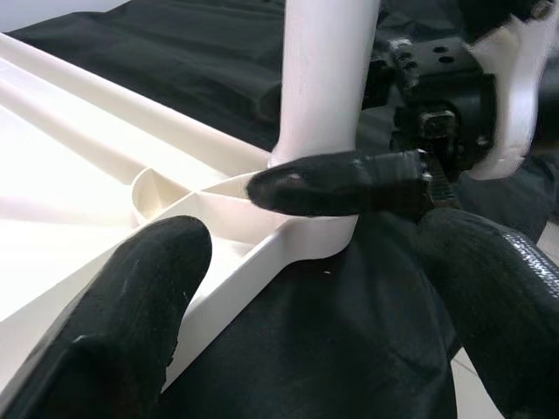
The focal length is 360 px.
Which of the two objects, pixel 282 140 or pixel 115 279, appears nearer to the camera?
pixel 115 279

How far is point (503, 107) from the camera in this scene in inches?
5.30

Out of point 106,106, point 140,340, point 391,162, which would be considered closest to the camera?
point 140,340

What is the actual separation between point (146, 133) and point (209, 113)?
7.3cm

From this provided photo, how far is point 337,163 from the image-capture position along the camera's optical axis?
0.121 metres

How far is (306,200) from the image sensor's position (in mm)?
123

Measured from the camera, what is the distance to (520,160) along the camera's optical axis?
0.141 metres

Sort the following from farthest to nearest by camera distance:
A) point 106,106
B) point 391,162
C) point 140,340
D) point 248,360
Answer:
point 106,106 → point 248,360 → point 391,162 → point 140,340

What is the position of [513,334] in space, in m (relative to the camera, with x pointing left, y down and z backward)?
(-0.041, 0.023, -0.064)

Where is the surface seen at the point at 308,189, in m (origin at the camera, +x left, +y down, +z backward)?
(-0.008, -0.006, -0.121)

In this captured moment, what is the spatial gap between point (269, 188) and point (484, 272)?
0.074 metres

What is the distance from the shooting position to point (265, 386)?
0.154m

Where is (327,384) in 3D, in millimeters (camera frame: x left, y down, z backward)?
(-19, 77, -156)

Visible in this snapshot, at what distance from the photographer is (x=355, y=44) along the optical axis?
133 mm

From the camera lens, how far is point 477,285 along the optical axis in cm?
7.3

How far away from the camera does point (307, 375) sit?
15.7cm

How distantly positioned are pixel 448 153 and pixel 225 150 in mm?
133

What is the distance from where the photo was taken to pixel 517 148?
0.451 feet

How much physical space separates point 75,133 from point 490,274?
0.281 m

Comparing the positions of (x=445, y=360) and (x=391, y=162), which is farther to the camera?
(x=445, y=360)

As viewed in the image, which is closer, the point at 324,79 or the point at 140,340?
the point at 140,340

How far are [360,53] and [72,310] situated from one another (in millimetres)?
127

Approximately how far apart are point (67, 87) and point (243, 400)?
0.283 metres
